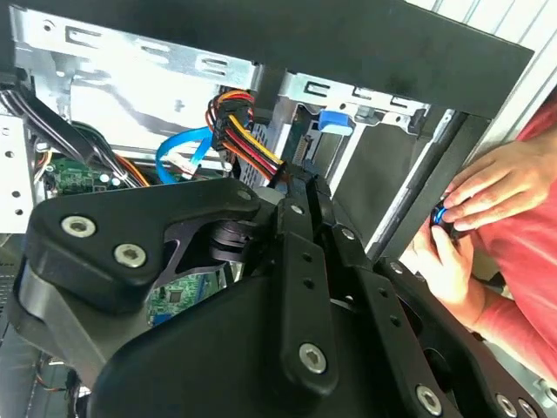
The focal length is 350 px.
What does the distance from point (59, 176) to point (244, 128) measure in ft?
0.749

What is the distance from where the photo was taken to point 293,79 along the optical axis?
0.490 feet

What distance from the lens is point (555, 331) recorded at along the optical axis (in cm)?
63.4

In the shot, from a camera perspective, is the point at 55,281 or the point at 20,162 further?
the point at 20,162

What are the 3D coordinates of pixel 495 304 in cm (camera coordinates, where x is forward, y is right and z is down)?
(70.6, 45.2, 20.3)

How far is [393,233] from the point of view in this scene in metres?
0.228

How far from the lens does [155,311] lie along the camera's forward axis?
1.498 ft

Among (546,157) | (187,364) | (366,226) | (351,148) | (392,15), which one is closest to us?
(187,364)

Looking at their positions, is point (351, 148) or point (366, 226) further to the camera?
point (366, 226)

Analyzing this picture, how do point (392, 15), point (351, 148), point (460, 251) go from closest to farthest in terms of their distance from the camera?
point (392, 15), point (351, 148), point (460, 251)

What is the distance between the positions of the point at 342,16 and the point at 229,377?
13.3 centimetres

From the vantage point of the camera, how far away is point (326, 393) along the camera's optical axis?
2.39 inches

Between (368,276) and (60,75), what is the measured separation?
0.762 ft

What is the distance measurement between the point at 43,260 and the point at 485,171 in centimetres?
49.1

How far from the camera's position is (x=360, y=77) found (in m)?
0.153

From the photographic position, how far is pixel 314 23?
133mm

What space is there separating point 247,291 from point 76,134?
0.157m

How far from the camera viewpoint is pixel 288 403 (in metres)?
0.061

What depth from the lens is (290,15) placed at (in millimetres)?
129

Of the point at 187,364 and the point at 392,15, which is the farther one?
the point at 392,15

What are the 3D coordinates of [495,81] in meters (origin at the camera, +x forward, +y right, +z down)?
(0.173, 0.111, -0.063)

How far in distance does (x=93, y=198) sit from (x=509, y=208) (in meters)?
0.483

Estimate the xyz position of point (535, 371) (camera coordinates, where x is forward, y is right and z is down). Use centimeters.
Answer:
(68.2, 51.7, 33.0)
